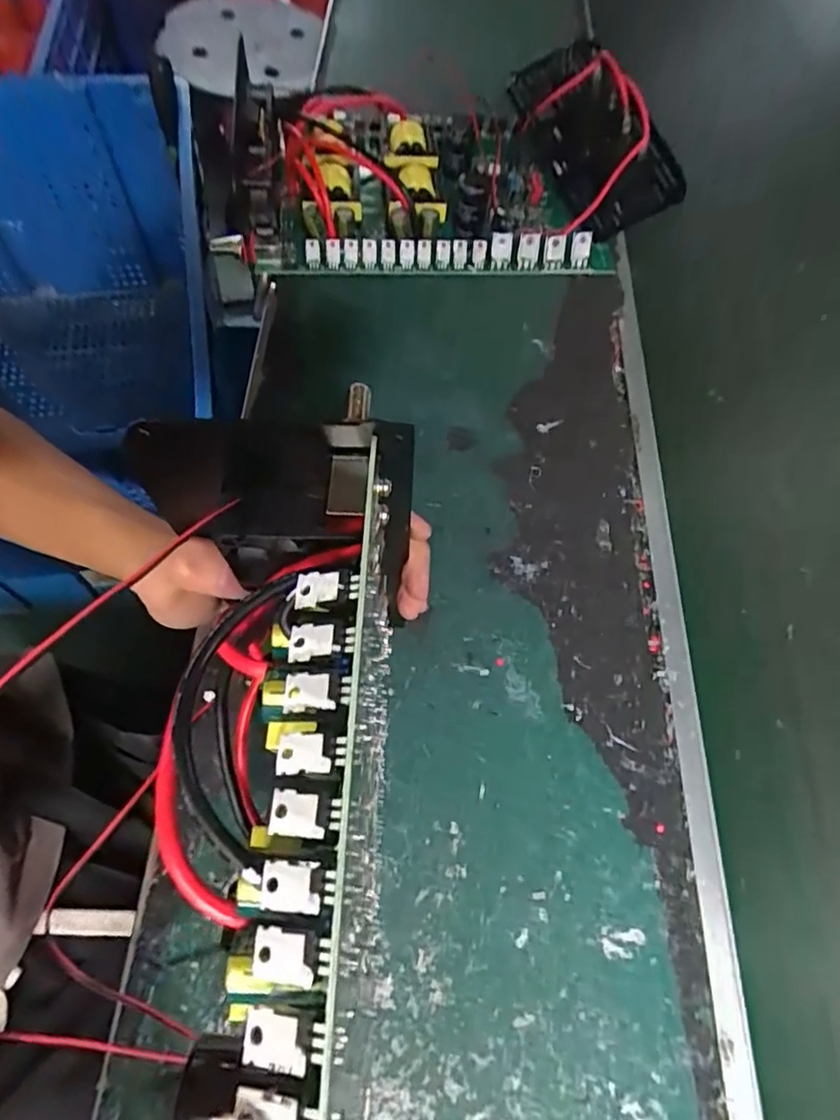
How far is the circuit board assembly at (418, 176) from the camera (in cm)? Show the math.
Endpoints: (229, 182), (684, 173)
Actual size: about 35.1 cm
Size in pixels = sqrt((684 - 229)^2 + (182 - 173)^2) = 455 px
Focal length: about 610 px
Distance from the camera = focal length * actual size / size in pixels = 610 * 35.1 / 455 = 47.1 cm
